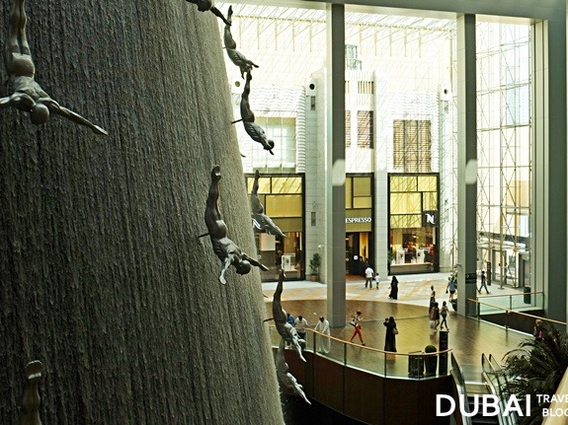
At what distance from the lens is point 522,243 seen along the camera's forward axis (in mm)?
26416

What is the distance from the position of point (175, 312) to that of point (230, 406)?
0.78 meters

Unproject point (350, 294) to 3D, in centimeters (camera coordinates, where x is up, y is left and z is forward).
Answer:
(-309, -250, 2465)

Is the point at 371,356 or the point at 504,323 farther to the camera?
the point at 504,323

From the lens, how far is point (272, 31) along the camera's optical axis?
27.5 meters

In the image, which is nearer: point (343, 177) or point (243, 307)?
point (243, 307)

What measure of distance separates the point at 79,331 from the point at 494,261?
2725 cm

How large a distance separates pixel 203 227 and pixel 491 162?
26134mm

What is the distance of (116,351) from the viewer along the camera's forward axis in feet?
10.4

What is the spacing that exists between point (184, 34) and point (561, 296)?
19.7 meters

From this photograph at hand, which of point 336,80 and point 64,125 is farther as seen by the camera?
point 336,80

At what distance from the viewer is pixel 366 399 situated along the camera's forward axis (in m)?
12.9

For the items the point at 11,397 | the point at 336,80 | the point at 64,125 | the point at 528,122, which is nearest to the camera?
the point at 11,397

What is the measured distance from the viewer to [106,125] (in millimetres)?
3494

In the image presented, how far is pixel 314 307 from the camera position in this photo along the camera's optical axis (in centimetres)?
2112

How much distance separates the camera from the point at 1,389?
8.77 feet

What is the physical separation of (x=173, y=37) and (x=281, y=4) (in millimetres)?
14628

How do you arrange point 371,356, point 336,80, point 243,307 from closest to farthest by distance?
point 243,307
point 371,356
point 336,80

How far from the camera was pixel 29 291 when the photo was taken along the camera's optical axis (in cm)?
289

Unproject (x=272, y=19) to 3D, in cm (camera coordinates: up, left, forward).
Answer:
(814, 50, 2745)

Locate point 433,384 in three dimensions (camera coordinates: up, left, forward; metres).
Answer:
(-3.33, -2.89, 12.64)

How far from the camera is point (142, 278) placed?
3.47 meters

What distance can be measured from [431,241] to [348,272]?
4.51 meters
